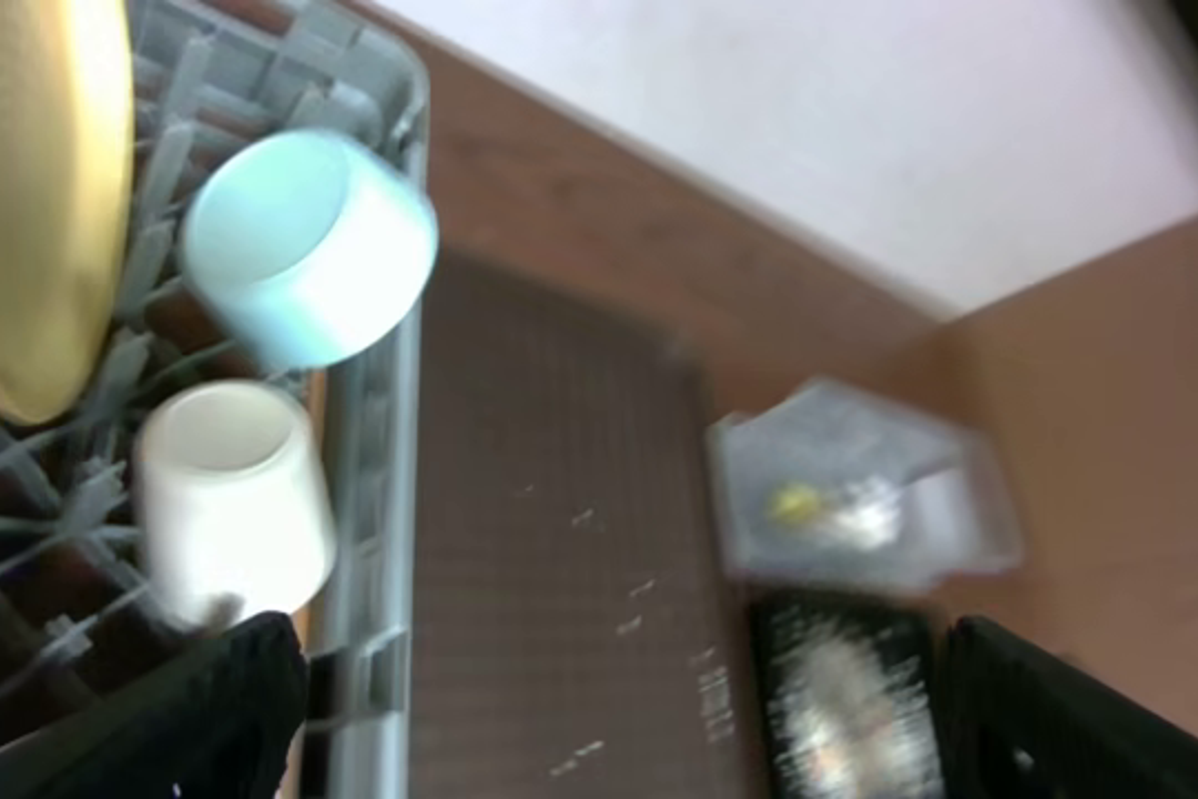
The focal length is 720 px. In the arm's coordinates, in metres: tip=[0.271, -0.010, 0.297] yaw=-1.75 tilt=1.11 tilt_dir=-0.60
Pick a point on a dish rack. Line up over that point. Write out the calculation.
Dish rack: pixel (34, 629)
Where the gripper would land: (149, 748)
Offset right in the image ≈ -0.054 m
Offset up in the image ≈ 0.041 m
Image right, in the arm's axes = (cos(yaw), sin(yaw)) = (cos(-1.75), sin(-1.75)) = (-0.178, -0.984)
Image up, in the arm's axes = (-sin(yaw), cos(yaw)) = (0.984, -0.178)
Move = offset right × image right + offset up × image up = -0.054 × (-0.178, -0.984) + 0.041 × (0.984, -0.178) = (0.050, 0.046) m
Goal = tip + move = (0.271, -0.010) + (0.050, 0.046) = (0.321, 0.036) m
Distance to move = √(0.050² + 0.046²) = 0.068 m
Lined up before the move (within 0.02 m)? 0.068 ≥ 0.02, so no
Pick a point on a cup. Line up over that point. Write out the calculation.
Cup: pixel (309, 236)
Where the gripper would land: (149, 748)
Offset right in the image ≈ -0.013 m (as if seen from straight overhead; perspective puts the point's pixel right of the landing spot)
Offset up in the image ≈ 0.198 m
Image right, in the arm's axes = (cos(yaw), sin(yaw)) = (cos(-1.75), sin(-1.75)) = (-0.178, -0.984)
Image up, in the arm's axes = (-sin(yaw), cos(yaw)) = (0.984, -0.178)
Move = offset right × image right + offset up × image up = -0.013 × (-0.178, -0.984) + 0.198 × (0.984, -0.178) = (0.197, -0.022) m
Goal = tip + move = (0.271, -0.010) + (0.197, -0.022) = (0.468, -0.032) m
Distance to move = √(0.197² + (-0.022)²) = 0.198 m
Lined up before the move (within 0.02 m)? 0.198 ≥ 0.02, so no
